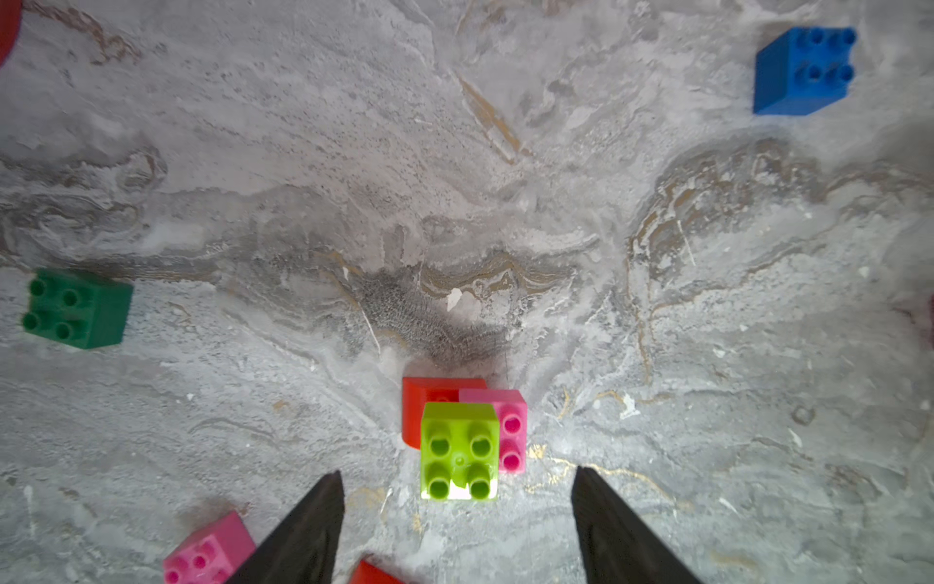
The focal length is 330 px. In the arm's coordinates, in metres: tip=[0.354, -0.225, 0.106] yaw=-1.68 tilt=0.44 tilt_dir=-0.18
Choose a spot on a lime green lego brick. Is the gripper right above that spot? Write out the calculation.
Lime green lego brick: pixel (458, 427)
Spot straight below the gripper: (456, 430)
Error right in the picture: about 0.002 m
Error up in the picture: about 0.001 m
Picture right, in the arm's axes = (cos(yaw), sin(yaw)) = (cos(-1.68), sin(-1.68)) = (-0.109, -0.994)
Picture up, in the arm's axes = (-sin(yaw), cos(yaw)) = (0.994, -0.109)
Move = error right * picture right + error up * picture up = 0.002 * (-0.109, -0.994) + 0.001 * (0.994, -0.109) = (0.001, -0.002) m
Goal = tip + move = (0.354, -0.225) + (0.001, -0.002) = (0.355, -0.227) m
Length of the move = sqrt(0.001^2 + (-0.002)^2) = 0.002 m
Lined up (within 0.02 m)? 0.002 < 0.02, so yes
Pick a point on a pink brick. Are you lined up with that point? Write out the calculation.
Pink brick: pixel (209, 556)
Spot straight below the gripper: (456, 430)
Error right in the picture: about -0.127 m
Error up in the picture: about -0.076 m
Picture right, in the arm's axes = (cos(yaw), sin(yaw)) = (cos(-1.68), sin(-1.68)) = (-0.109, -0.994)
Picture up, in the arm's axes = (-sin(yaw), cos(yaw)) = (0.994, -0.109)
Move = error right * picture right + error up * picture up = -0.127 * (-0.109, -0.994) + (-0.076) * (0.994, -0.109) = (-0.062, 0.135) m
Goal = tip + move = (0.354, -0.225) + (-0.062, 0.135) = (0.292, -0.090) m
Length of the move = sqrt((-0.062)^2 + 0.135^2) = 0.149 m
Lined up (within 0.02 m)? 0.149 >= 0.02, so no
